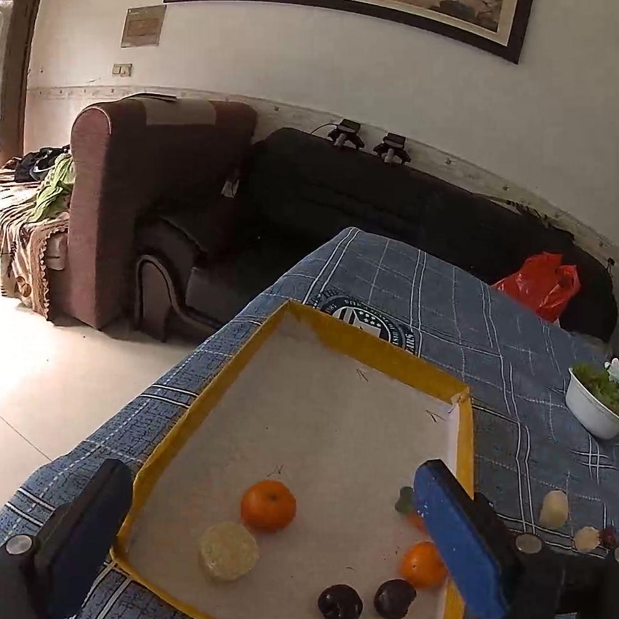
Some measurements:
distance from the green leaf located at (x=402, y=498) to the orange located at (x=268, y=505)? Answer in meters. Digits only.
=> 0.129
Looking at the picture, what's the actual width of the orange? Answer in meters. Digits only.
=> 0.038
What depth would a depth sensor at the camera report for the green leaf? Answer in meters. Digits only.
=> 0.298
In three-dimensional space, how far apart are the yellow-walled tray located at (x=461, y=435) and the pale round fruit located at (x=230, y=550)? Answer in meters. Digits only.
=> 0.260
